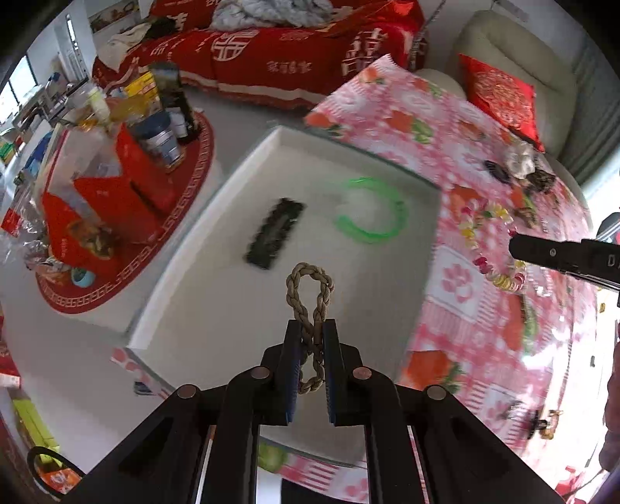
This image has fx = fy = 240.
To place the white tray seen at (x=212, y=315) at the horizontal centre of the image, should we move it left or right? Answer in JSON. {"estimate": "right"}
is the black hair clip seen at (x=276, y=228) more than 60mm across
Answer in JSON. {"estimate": false}
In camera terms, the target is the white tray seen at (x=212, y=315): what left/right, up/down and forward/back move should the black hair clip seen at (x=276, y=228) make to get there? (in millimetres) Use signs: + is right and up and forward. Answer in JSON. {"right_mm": -54, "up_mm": -78, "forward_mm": -28}
